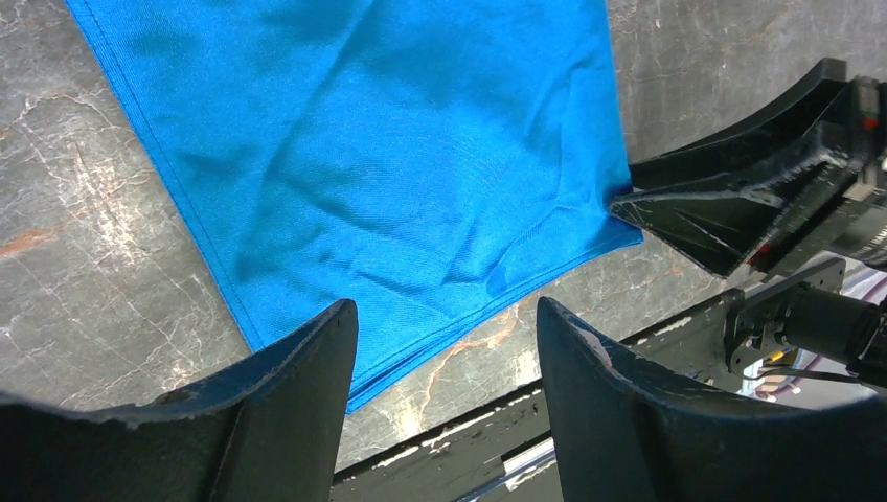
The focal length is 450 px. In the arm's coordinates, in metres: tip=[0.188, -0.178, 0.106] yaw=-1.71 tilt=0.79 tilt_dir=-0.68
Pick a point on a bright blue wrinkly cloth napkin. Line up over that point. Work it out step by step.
Bright blue wrinkly cloth napkin: at (380, 136)
Where the gripper would land: (359, 252)
Error right in the image ≈ 0.013 m
Error up in the image ≈ 0.057 m
Image right, in the arm's axes = (cos(yaw), sin(yaw)) = (cos(-1.71), sin(-1.71)) = (-0.139, -0.990)
Image up, in the arm's axes = (-sin(yaw), cos(yaw)) = (0.990, -0.139)
Move = error right × image right + error up × image up = 0.013 × (-0.139, -0.990) + 0.057 × (0.990, -0.139) = (0.055, -0.021) m
Target = tip + move = (0.188, -0.178) + (0.055, -0.021) = (0.243, -0.199) m
Distance to move = √(0.055² + (-0.021)²) = 0.059 m
Already lined up (within 0.02 m)? 0.059 ≥ 0.02, so no
